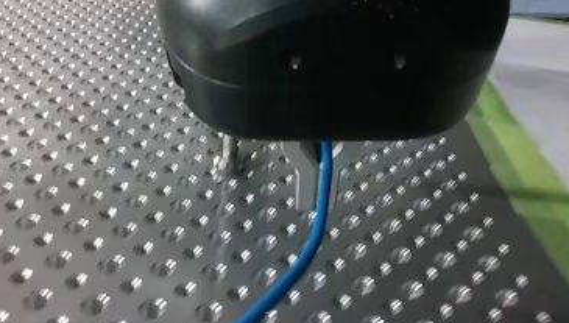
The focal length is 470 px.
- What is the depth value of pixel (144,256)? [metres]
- That's 0.190 m.
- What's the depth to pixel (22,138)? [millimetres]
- Looks like 251 mm.
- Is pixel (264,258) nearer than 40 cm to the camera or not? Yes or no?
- yes
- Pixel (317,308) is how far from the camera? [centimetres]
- Maybe 17.8 cm.
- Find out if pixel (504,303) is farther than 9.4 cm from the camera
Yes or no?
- yes
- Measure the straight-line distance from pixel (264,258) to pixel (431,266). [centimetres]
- I get 7.3 cm.
